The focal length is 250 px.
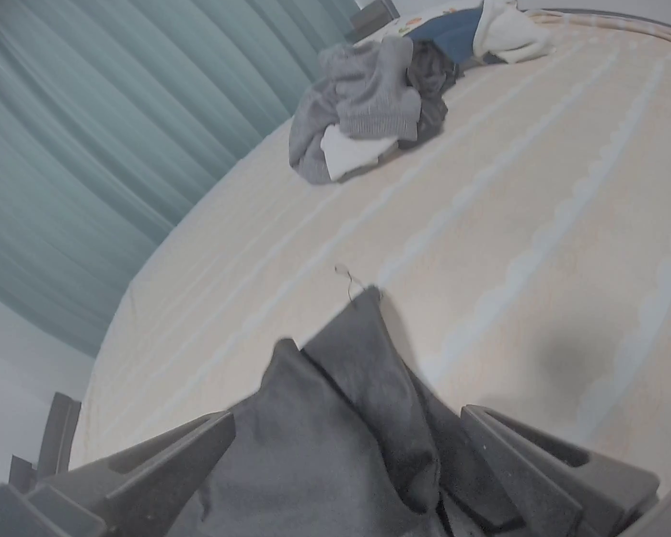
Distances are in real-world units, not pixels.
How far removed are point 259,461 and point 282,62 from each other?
160.0 cm

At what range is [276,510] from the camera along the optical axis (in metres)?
0.104

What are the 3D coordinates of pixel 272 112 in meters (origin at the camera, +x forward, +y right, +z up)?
(1.257, -0.352, 0.872)

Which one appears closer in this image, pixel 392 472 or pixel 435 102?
pixel 392 472

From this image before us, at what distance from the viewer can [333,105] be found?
316 mm

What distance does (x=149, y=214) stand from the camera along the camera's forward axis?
4.313ft

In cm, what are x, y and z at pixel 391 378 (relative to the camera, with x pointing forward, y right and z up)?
(12.3, 3.0, -5.8)

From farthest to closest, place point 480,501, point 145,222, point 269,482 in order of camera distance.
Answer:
point 145,222 > point 269,482 > point 480,501

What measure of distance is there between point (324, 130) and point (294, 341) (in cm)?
29.9

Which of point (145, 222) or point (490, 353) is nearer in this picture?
point (490, 353)

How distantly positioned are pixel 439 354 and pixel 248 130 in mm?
1509

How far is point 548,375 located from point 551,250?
0.250 feet

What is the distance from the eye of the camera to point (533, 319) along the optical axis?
108mm

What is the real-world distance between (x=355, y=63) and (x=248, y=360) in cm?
35.5

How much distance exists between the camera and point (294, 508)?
0.100m

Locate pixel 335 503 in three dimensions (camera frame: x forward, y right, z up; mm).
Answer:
(91, -1, -114)

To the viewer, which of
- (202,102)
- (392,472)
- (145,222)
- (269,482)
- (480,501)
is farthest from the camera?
(145,222)

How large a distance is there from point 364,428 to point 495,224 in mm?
157

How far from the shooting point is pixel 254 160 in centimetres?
82.8

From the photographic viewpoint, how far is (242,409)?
0.171m

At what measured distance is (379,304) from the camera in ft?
0.539

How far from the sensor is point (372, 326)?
0.146m

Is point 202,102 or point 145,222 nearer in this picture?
point 202,102
